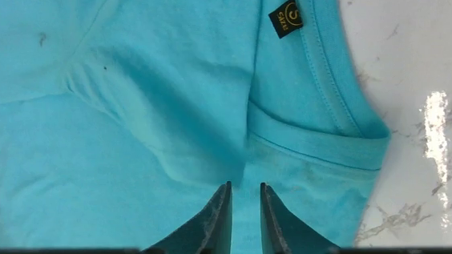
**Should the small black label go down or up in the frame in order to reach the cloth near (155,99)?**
down

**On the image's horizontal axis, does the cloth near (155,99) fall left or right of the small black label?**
left

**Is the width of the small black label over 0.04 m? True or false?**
false

